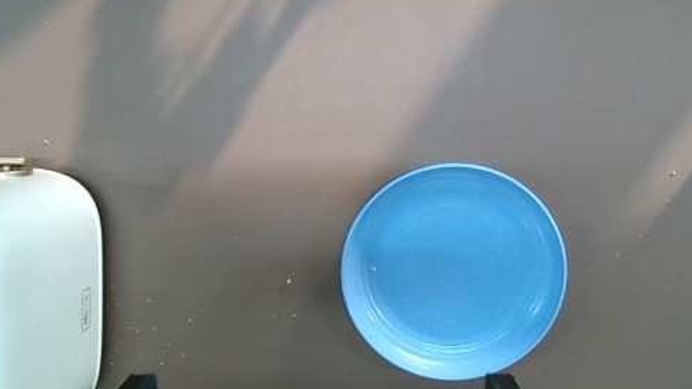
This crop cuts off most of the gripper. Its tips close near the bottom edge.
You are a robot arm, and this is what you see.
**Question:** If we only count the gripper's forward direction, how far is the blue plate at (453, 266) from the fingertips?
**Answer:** Looks like 13.5 inches.

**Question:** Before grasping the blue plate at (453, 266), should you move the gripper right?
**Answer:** yes

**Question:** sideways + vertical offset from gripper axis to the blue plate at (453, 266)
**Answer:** It's 3.9 inches to the right and 2.0 inches down in the gripper's frame.

